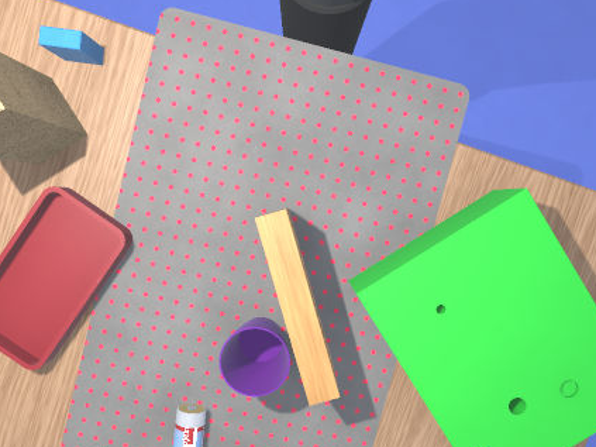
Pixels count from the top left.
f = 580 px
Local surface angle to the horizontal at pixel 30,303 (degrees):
0 degrees
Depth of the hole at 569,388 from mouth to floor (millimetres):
4 mm
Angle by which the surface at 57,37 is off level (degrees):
0 degrees
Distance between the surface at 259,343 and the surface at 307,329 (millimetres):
100 mm
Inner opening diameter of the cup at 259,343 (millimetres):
53 mm
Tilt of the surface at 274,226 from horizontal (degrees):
0 degrees
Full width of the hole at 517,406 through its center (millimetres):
14 mm
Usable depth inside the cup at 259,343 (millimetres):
71 mm
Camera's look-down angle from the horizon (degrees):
88 degrees
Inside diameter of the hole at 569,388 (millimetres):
14 mm
